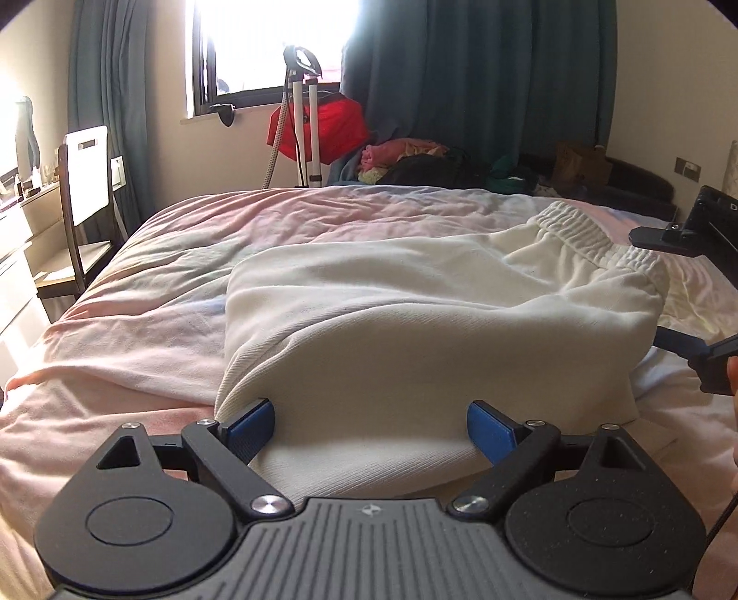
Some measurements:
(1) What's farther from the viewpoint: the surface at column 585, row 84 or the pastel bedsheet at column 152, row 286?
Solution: The surface at column 585, row 84
